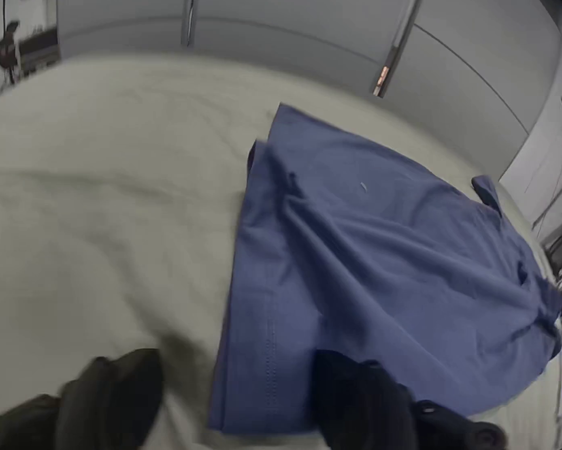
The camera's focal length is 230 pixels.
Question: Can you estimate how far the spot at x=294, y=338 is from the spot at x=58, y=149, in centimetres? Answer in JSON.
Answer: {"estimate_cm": 24.8}

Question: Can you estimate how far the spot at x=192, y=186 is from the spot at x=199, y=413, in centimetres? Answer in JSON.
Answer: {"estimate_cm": 13.3}

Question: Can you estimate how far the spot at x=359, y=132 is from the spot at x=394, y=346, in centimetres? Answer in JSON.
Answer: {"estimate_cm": 27.4}

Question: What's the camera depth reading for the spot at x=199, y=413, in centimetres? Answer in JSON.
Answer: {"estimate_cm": 7.5}

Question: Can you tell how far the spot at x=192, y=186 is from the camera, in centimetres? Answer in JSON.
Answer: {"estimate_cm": 14.4}

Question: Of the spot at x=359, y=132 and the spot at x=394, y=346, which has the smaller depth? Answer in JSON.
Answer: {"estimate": "spot at x=394, y=346"}

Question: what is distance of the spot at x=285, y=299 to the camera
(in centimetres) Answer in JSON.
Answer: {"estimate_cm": 13.3}

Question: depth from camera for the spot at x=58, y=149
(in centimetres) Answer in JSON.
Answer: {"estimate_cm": 13.4}

